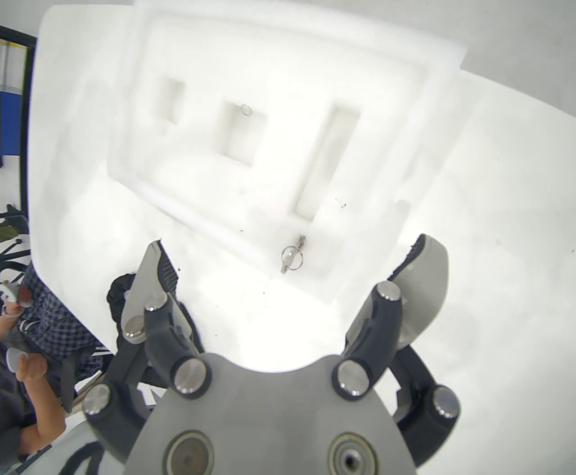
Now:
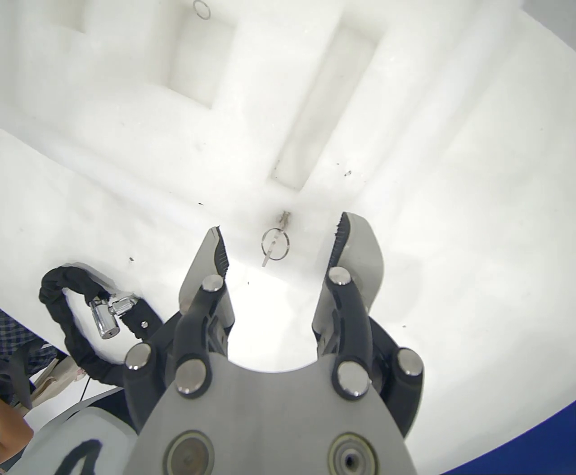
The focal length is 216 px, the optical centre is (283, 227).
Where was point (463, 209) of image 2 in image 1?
[439, 230]
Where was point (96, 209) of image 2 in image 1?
[161, 230]
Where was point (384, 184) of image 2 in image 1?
[368, 211]
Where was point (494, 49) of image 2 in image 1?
[442, 103]
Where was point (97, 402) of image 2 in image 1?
hidden
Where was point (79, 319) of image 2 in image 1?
hidden
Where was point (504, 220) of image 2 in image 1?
[482, 239]
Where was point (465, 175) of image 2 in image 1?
[435, 201]
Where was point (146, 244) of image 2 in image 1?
[191, 257]
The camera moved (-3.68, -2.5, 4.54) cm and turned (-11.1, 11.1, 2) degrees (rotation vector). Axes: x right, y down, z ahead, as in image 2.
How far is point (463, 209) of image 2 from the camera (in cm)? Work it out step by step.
In image 1: (439, 230)
Lens distortion: too large to triangulate
Depth ≈ 15.3 cm
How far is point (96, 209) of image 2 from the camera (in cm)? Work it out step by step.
In image 1: (161, 230)
Lens distortion: too large to triangulate
Depth ≈ 21.2 cm
